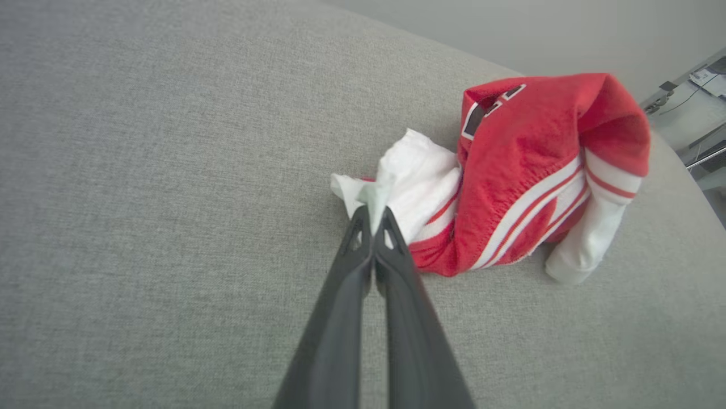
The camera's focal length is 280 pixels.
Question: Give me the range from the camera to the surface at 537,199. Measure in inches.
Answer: Measured from the camera, the surface at 537,199 is 6.1 in away.

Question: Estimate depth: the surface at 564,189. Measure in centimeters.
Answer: Measured from the camera, the surface at 564,189 is 16.2 cm away.

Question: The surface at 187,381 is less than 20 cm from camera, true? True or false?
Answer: true

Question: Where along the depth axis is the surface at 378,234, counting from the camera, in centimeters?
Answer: Looking through the camera, the surface at 378,234 is about 8.5 cm away.

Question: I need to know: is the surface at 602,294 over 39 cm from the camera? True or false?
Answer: false

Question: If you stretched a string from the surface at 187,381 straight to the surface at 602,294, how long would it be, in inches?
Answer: From the surface at 187,381 to the surface at 602,294 it is 11.5 in.

